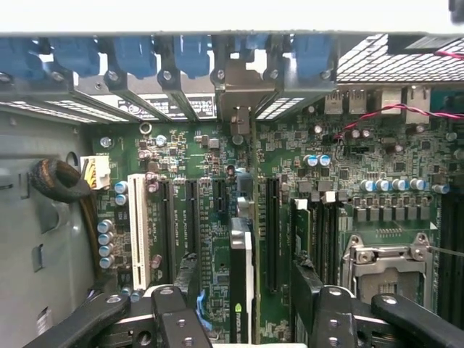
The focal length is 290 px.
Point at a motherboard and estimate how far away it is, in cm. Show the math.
Position in the image: (337, 195)
Edges: (100, 243), (439, 205)
Size in the image = sqrt((439 - 100)**2 + (243 - 205)**2) = 341 px
True size ~ 26.9 cm
Depth = focal length * true size / size in the image = 290 * 26.9 / 341 = 22.9 cm
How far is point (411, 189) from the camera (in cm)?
22.7
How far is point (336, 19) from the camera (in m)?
0.069
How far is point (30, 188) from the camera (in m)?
0.156
